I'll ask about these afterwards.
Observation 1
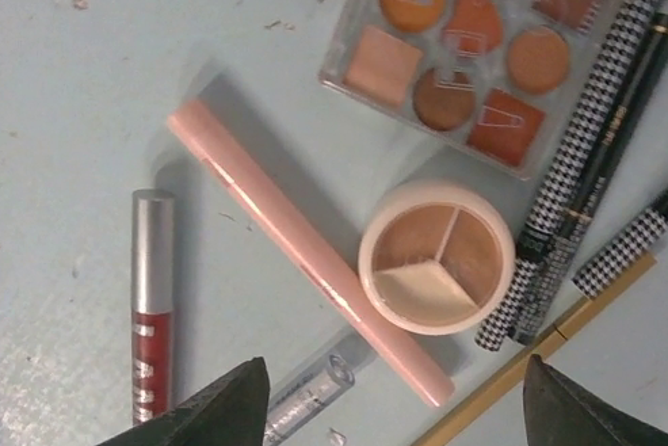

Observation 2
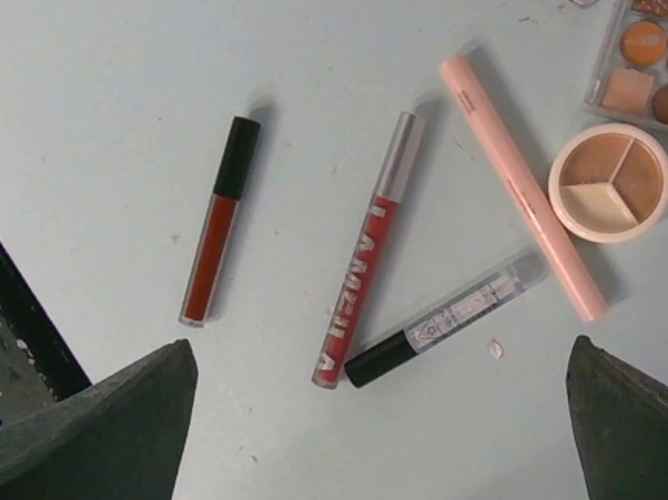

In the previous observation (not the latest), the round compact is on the right.
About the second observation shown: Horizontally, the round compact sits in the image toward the right.
